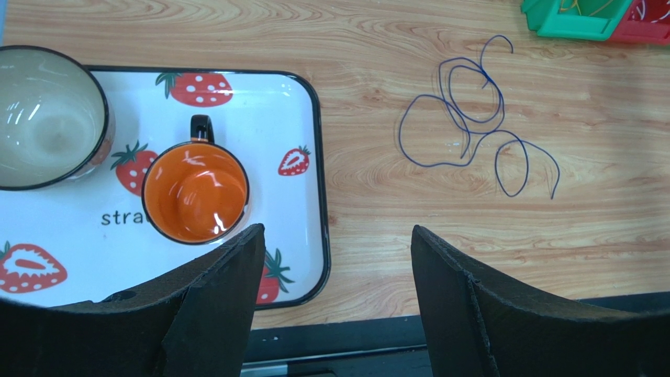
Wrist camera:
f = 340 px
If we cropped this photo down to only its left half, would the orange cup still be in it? yes
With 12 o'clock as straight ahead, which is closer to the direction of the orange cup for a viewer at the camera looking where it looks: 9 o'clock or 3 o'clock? 9 o'clock
